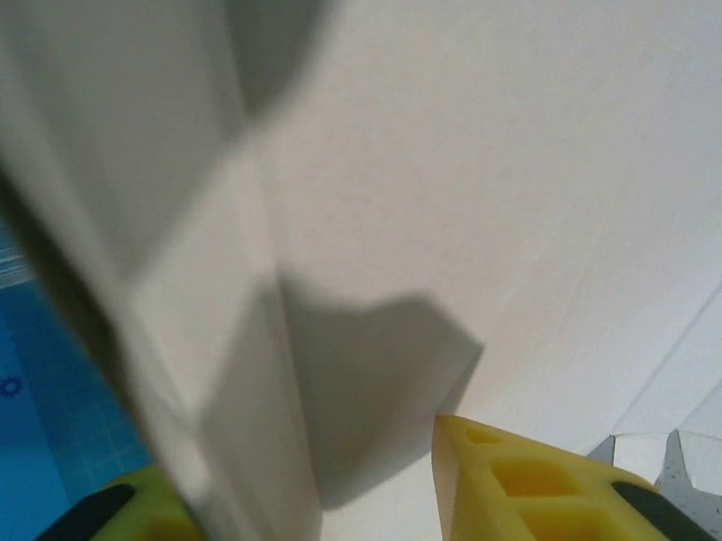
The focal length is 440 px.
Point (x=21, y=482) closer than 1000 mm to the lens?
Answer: yes
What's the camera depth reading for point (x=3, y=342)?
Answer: 618 mm
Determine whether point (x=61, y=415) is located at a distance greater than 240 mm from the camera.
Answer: yes
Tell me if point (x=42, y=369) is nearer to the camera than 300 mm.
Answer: no
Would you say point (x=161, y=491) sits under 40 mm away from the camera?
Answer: no
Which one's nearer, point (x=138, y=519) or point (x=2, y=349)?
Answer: point (x=138, y=519)
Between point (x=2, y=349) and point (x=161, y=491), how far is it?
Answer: 732 mm
